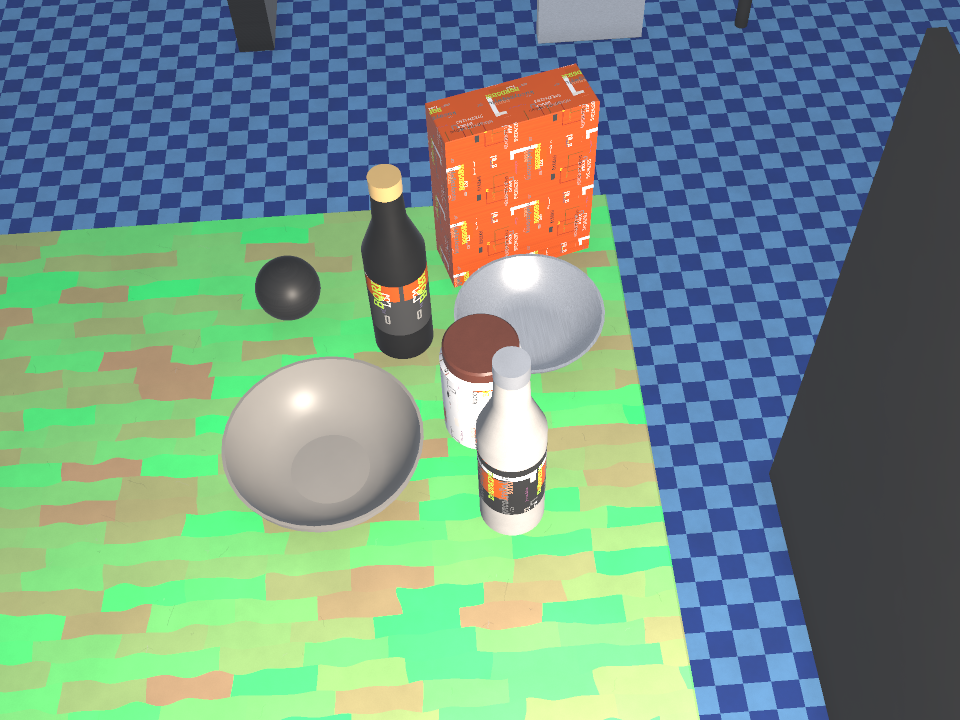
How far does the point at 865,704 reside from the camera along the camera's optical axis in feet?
4.871

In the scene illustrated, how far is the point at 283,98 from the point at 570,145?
4.703ft

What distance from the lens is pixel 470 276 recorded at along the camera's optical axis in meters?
1.190

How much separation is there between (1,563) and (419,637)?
390 mm

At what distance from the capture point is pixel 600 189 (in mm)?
2251

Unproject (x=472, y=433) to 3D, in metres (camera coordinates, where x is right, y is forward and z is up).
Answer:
(-0.007, 1.086, -0.069)

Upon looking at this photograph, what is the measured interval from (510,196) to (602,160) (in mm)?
1190

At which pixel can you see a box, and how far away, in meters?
(513,169), 1.120 meters

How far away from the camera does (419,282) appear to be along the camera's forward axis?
1097mm

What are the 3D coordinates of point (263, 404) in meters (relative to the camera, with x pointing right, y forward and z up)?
(-0.206, 1.106, -0.042)

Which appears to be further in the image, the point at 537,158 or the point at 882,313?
the point at 882,313

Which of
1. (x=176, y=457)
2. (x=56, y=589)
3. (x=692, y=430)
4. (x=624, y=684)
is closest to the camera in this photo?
(x=624, y=684)

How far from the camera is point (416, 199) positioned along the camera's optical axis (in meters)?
2.248

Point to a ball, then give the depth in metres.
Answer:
[287, 288], 1.161 metres

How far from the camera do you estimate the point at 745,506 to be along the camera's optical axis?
184.5cm

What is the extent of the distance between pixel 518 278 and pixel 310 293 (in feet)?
0.707

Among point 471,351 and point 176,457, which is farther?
point 176,457

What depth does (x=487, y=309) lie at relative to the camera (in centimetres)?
120.2

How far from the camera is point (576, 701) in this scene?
3.185ft
